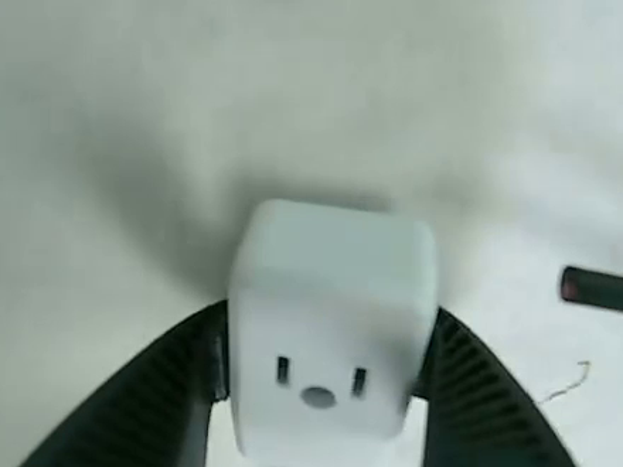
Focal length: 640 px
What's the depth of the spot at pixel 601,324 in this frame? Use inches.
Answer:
4.8in
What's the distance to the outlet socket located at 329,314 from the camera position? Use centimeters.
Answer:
10.2cm
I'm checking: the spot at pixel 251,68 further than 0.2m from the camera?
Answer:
no
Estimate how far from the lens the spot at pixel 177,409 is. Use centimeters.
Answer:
9.7cm
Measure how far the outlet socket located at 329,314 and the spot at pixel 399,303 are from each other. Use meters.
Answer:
0.011m
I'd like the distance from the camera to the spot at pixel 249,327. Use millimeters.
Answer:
106mm
